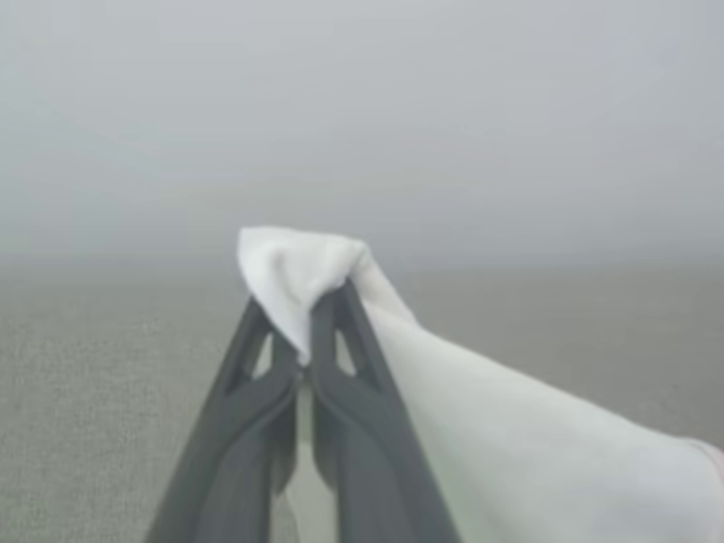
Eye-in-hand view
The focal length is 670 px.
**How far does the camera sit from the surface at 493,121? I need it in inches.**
23.4 inches

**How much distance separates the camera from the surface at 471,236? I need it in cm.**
67.1 centimeters

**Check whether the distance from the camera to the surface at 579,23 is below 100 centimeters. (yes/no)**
Yes

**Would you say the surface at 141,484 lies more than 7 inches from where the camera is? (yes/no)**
Yes

